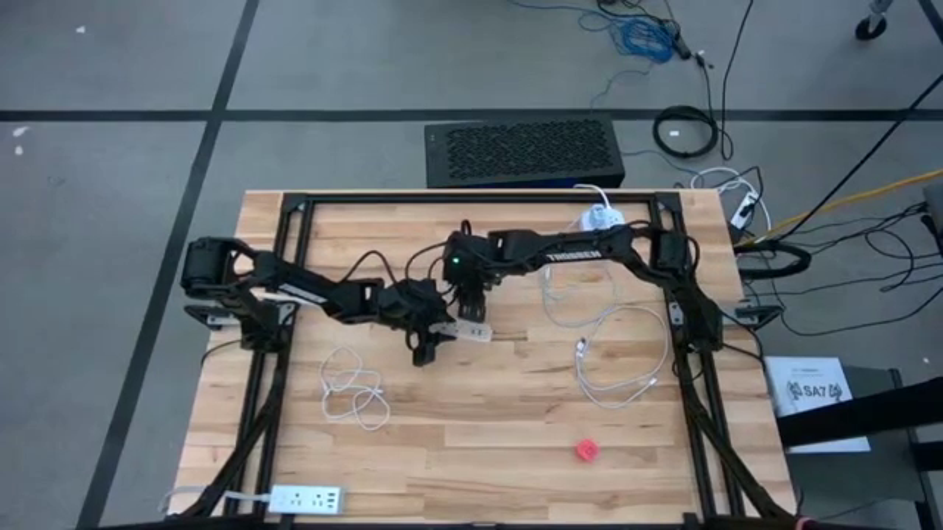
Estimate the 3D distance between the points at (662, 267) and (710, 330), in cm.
25.8
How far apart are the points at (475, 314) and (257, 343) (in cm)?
43.5
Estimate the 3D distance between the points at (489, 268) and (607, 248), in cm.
21.1
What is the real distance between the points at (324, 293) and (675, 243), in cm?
57.3
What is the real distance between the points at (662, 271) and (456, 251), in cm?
34.7
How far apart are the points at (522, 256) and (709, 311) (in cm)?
39.1
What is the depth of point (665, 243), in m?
0.73
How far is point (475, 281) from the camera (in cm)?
94.5
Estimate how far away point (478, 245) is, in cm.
85.2
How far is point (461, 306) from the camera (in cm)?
93.9
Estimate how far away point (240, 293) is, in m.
0.70
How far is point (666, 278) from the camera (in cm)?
72.4
